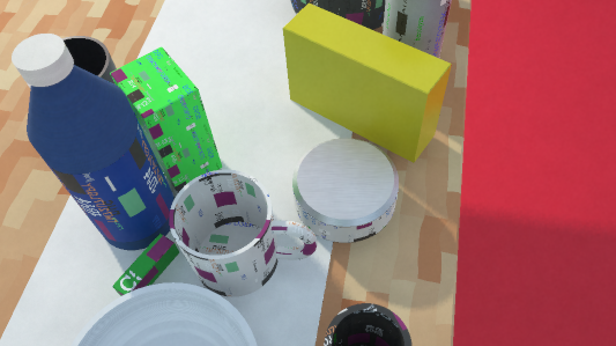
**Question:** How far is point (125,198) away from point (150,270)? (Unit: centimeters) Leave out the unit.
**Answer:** 6.4

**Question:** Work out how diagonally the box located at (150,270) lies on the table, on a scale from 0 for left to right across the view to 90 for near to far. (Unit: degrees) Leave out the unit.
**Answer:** 56

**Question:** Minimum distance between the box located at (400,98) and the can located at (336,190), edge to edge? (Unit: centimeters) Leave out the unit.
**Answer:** 2.3

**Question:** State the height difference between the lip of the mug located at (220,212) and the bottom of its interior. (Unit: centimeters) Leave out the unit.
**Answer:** 7.0

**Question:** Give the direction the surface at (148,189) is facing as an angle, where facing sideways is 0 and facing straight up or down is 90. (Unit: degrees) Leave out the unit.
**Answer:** 0

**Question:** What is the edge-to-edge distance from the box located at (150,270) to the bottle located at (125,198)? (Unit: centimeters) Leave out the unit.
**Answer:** 0.6

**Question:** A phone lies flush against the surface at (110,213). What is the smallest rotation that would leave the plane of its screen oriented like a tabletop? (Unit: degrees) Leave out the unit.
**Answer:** 90

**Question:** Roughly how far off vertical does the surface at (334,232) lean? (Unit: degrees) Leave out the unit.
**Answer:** 0

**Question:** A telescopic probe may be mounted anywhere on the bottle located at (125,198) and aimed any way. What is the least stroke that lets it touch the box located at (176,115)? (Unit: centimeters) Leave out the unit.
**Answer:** 0.4

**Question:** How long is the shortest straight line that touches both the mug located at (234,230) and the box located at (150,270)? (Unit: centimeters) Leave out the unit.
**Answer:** 1.2

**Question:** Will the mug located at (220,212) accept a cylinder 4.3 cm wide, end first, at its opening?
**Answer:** yes

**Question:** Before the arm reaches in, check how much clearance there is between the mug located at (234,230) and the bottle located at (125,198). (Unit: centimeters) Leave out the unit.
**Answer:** 2.7

